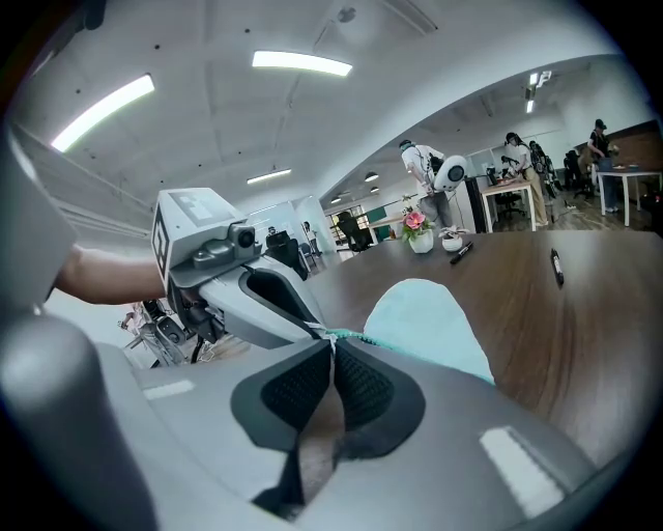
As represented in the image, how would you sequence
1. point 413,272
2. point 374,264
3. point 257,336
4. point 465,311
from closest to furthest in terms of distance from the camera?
point 257,336
point 465,311
point 413,272
point 374,264

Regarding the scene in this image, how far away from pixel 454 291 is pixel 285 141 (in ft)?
15.88

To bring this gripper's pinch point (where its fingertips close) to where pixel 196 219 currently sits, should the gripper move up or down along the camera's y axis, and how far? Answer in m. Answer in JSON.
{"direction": "up", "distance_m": 0.090}

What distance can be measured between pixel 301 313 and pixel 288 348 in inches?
1.59

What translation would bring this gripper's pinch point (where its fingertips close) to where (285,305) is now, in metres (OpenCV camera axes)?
(-0.038, -0.014, 0.031)

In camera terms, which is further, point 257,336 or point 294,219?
point 294,219

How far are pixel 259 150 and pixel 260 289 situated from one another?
4829 mm

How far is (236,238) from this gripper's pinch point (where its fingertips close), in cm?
11.6

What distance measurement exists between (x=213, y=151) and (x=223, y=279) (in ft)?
14.83

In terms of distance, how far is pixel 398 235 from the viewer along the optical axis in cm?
307.4

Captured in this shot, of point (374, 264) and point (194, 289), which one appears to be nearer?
point (194, 289)

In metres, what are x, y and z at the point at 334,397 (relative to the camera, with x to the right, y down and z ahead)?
(-0.001, 0.171, 0.162)

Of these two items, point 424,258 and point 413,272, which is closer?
point 413,272

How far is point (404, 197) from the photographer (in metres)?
2.14

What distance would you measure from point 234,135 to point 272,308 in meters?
4.27

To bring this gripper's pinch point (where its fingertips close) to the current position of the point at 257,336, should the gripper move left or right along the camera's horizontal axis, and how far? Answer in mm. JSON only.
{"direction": "left", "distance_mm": 49}

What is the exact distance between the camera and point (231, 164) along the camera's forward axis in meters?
3.36

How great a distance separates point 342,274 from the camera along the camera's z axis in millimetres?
645

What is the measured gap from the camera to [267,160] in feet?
12.82

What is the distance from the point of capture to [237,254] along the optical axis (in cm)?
13.4

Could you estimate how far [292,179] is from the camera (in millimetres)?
4818

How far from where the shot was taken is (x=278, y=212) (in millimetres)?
4768

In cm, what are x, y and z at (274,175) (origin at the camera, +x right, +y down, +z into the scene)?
(-162.7, -234.3, 372.4)

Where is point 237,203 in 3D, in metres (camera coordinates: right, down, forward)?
(-2.993, -1.833, 4.211)

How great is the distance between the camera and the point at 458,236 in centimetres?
39.1

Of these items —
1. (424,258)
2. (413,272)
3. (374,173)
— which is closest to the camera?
(413,272)

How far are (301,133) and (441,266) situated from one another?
464.7cm
